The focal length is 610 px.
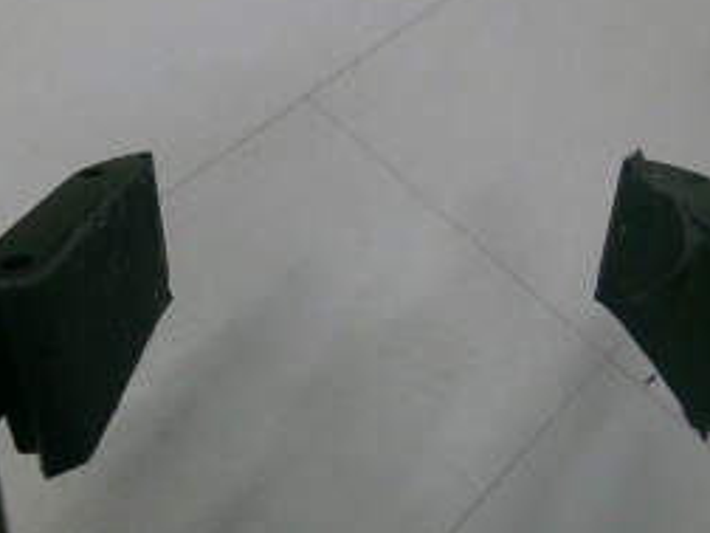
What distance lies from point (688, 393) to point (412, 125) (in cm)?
8.7

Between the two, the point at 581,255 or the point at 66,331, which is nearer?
the point at 66,331

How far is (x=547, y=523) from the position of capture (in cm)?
10.9

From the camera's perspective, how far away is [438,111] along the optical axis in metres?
0.150

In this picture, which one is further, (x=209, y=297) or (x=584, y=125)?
(x=584, y=125)

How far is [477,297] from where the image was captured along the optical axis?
5.04 inches

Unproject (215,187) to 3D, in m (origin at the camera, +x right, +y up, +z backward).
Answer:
(-0.032, 0.018, -0.138)

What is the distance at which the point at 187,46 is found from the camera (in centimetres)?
15.8

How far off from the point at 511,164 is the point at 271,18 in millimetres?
76

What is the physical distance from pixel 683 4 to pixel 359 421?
0.469 ft

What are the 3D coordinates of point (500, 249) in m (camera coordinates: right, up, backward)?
(0.031, 0.004, -0.133)

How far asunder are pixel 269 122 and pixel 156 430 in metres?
0.075

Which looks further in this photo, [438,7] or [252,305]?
[438,7]

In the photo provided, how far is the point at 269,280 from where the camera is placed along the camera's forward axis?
0.129 m

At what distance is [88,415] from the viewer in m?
0.079

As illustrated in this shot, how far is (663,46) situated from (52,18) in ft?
0.536

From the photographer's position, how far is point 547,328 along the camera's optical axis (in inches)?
4.94

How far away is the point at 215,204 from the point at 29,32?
77mm

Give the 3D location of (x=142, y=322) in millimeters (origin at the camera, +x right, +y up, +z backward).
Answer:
(-33, -9, -95)

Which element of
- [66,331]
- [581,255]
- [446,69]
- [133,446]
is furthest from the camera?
[446,69]

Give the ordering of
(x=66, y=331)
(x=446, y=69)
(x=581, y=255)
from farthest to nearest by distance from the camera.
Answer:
1. (x=446, y=69)
2. (x=581, y=255)
3. (x=66, y=331)

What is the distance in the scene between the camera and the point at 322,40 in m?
0.159

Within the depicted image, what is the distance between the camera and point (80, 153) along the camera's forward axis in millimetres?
141
